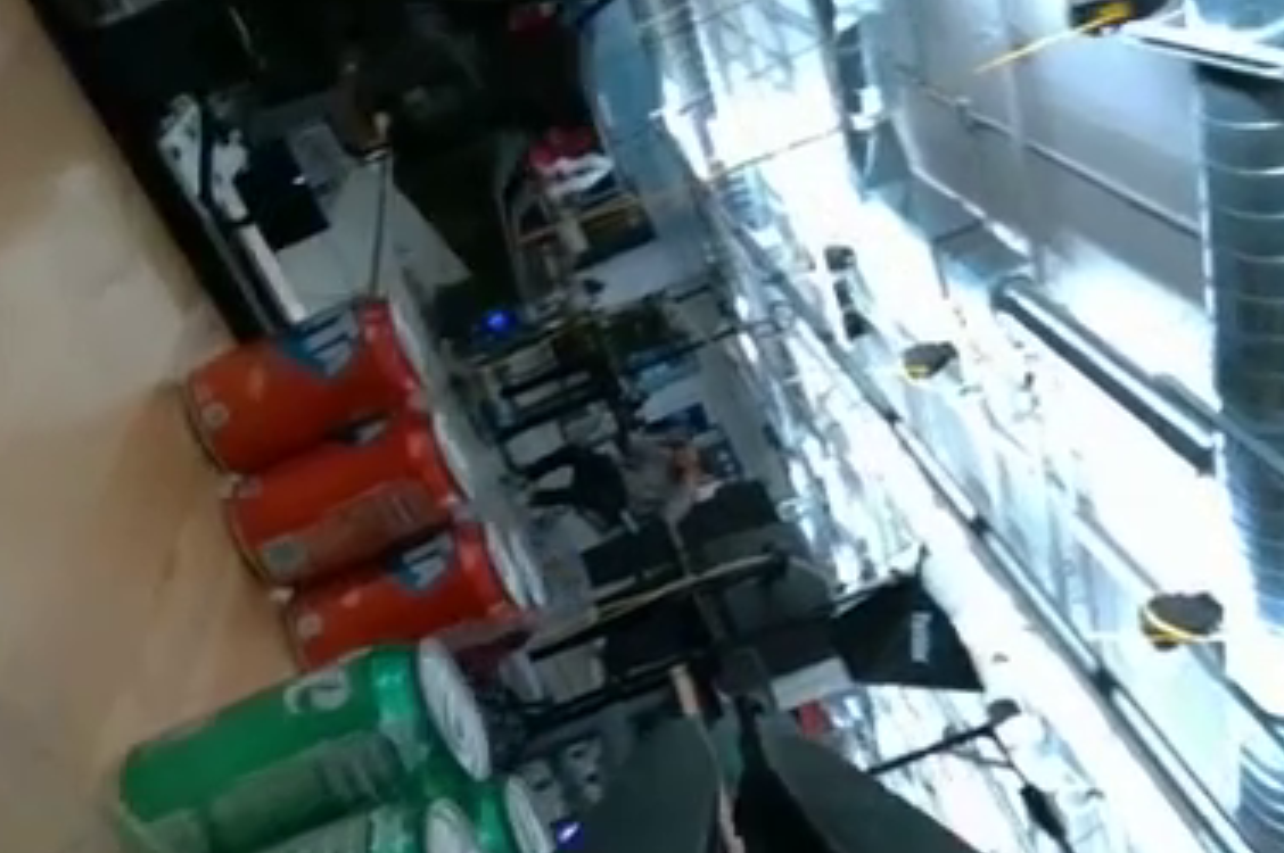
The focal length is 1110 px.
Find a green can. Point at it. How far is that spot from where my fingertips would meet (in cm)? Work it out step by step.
Where the fingertips would meet: pixel (702, 781), depth ≈ 10.9 cm
Green can: pixel (319, 748), depth ≈ 37.0 cm
Forward = object depth − fingertip depth = 37.0 − 10.9 = 26.1 cm
Right of the fingertips ≈ -10.2 cm
Down from the fingertips ≈ 3.4 cm
Total distance = √(forward² + right² + down²) = √(26.1² + (-10.2)² + 3.4²) = 28.2 cm
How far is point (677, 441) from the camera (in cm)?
453.3
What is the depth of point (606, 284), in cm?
468.9
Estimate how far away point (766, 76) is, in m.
4.664
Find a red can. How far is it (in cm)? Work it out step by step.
Position in the image: (312, 380)
Edge pixels: (197, 430), (402, 345)
Size in pixels = √((402 − 197)² + (430 − 345)²) = 222 px
Actual size ≈ 11.7 cm
Distance = focal length × actual size ÷ size in pixels = 1110 × 11.7 ÷ 222 = 58.5 cm
